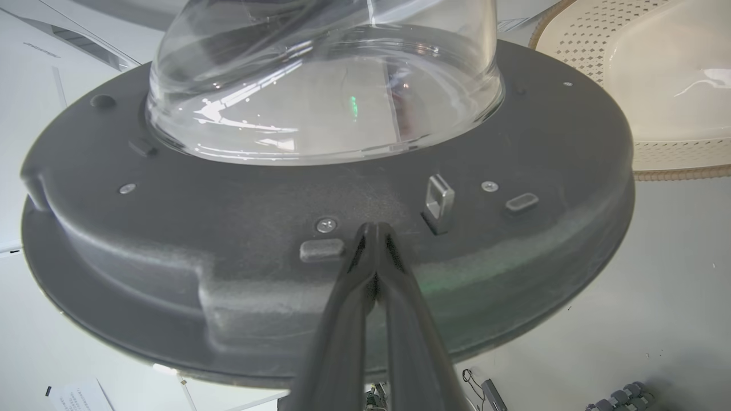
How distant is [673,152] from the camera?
322 mm

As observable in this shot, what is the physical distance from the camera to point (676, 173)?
30.9 cm
